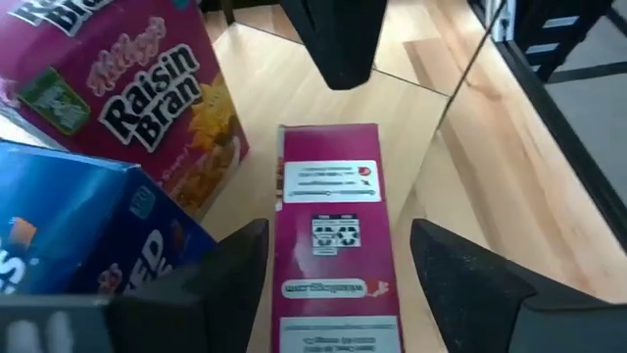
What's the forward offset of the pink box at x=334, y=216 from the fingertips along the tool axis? About 0.5 inches.
